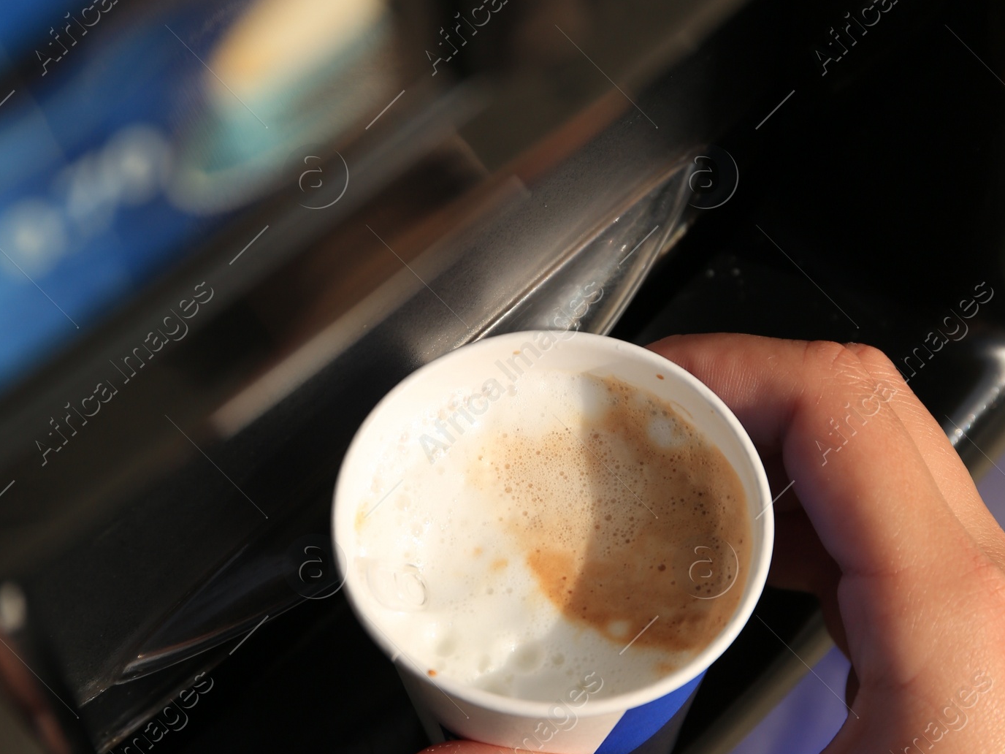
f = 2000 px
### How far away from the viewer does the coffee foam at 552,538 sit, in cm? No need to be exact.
Its depth is about 34 cm.

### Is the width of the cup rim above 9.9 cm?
no

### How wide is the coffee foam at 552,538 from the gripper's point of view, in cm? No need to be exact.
My estimate is 7 cm.

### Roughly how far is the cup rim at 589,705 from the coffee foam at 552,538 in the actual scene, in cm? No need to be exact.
Best guess: 4 cm.

